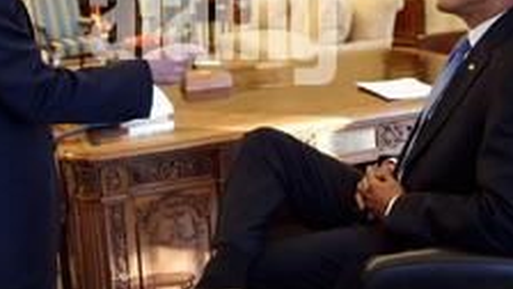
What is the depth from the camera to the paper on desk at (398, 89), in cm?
292.5
